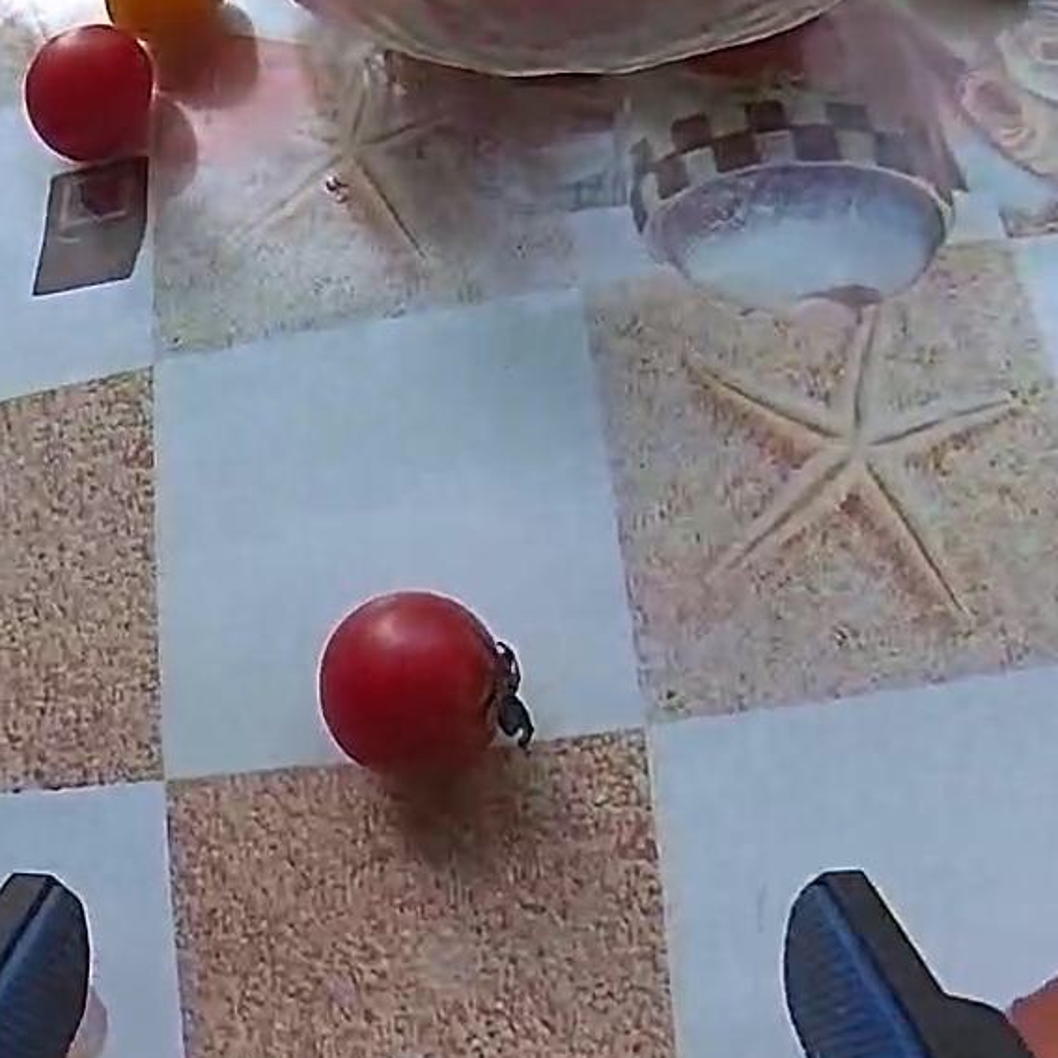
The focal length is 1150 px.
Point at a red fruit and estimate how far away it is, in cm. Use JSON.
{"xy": [415, 680], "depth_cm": 13.2}
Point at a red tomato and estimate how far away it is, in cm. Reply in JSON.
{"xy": [92, 73], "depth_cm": 17.0}
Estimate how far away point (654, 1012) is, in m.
0.136
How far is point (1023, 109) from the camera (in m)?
0.154
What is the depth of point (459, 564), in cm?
15.5
